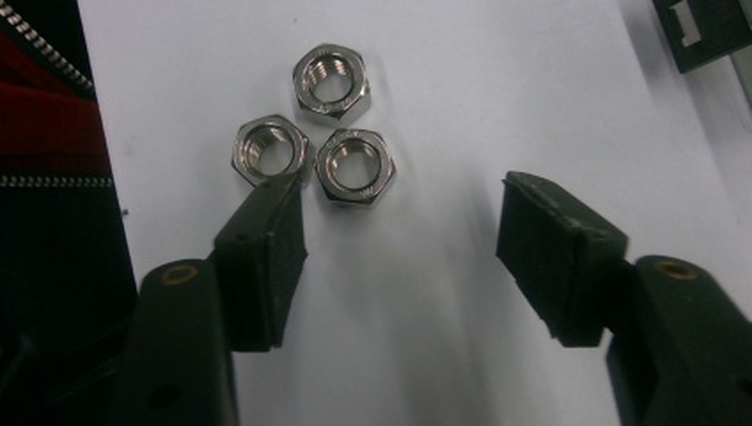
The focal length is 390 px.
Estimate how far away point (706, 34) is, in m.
0.104
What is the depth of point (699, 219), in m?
0.113
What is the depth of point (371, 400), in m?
0.112
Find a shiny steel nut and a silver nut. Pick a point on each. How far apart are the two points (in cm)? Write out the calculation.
Shiny steel nut: pixel (266, 130), depth: about 11.1 cm
Silver nut: pixel (330, 61), depth: about 11.1 cm
Difference across the image: about 2.7 cm
Depth difference = 11.1 - 11.1 = 0.0 cm
Straight-line distance = sqrt(difference across the image^2 + depth difference^2) = sqrt(2.7^2 + 0.0^2) = 2.7 cm
